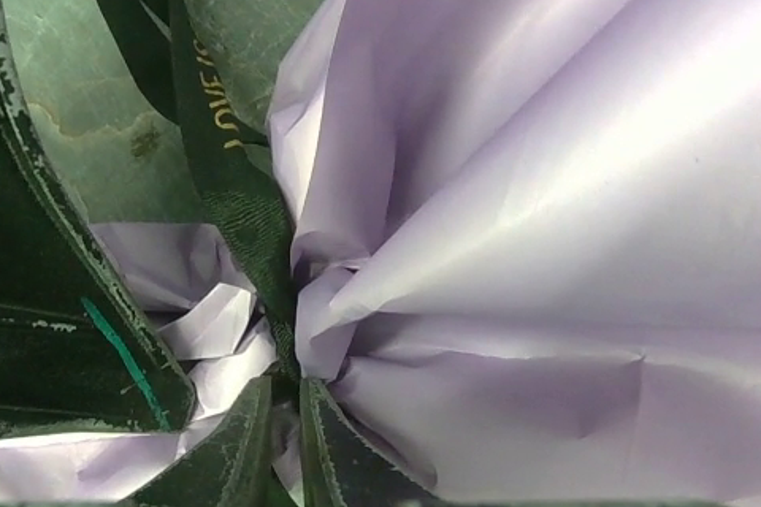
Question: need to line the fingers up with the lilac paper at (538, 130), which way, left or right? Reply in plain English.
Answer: Compared with the jaws, the lilac paper at (538, 130) is off to the right.

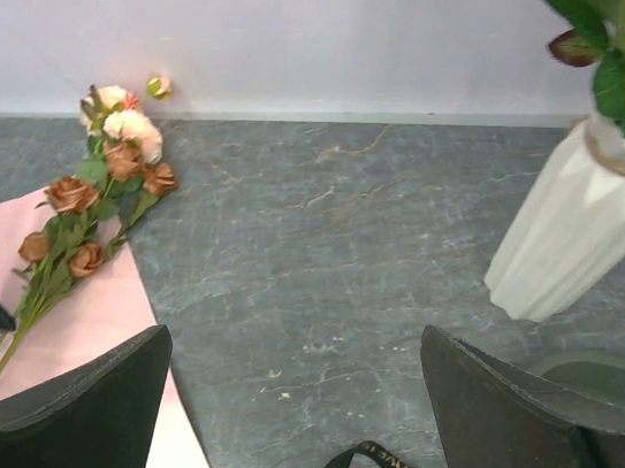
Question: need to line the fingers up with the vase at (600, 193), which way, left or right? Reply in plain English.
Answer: Compared with the jaws, the vase at (600, 193) is off to the right.

